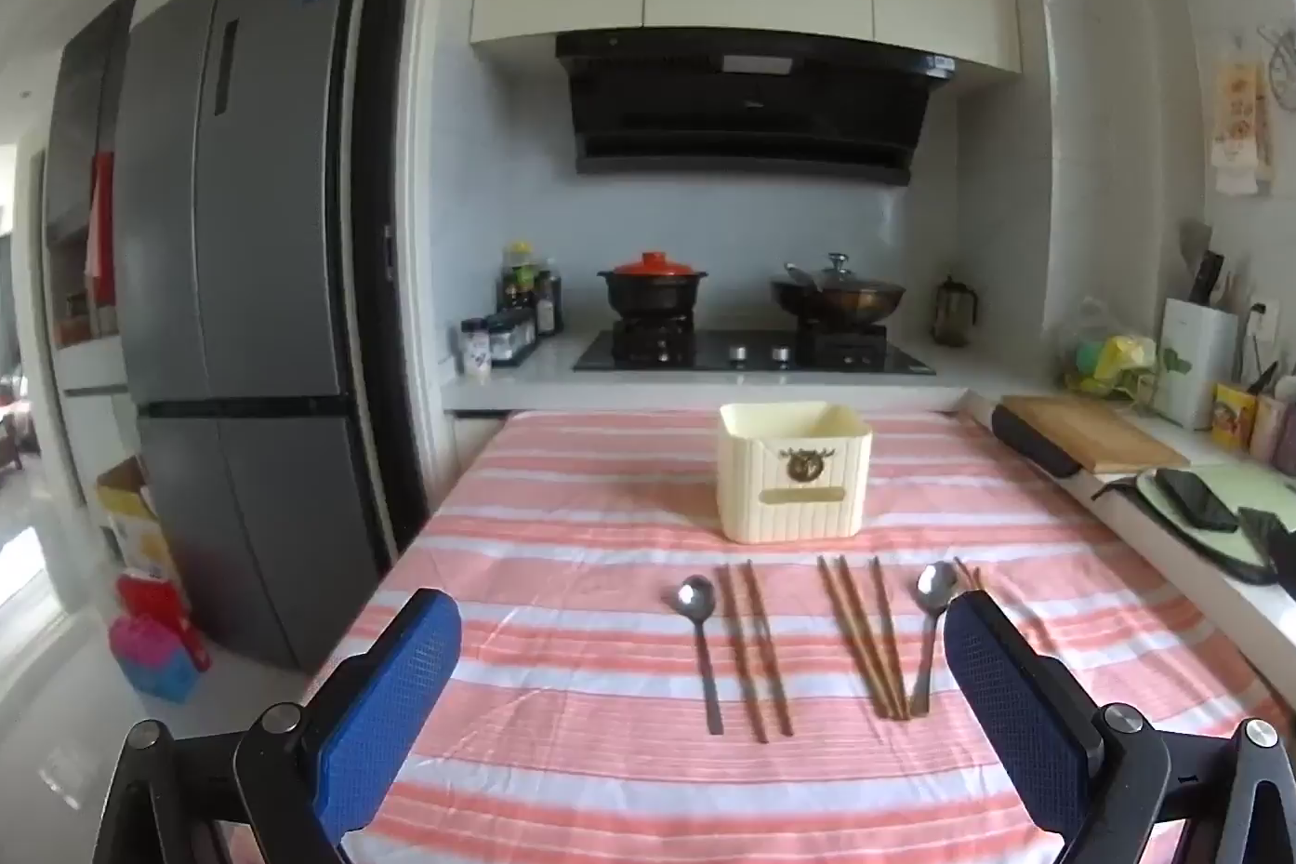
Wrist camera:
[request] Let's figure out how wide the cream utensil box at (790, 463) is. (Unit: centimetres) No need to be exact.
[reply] 17 cm
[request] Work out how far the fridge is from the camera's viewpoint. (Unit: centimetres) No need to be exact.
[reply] 92 cm
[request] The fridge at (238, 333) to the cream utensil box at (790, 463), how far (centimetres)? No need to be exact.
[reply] 115 cm
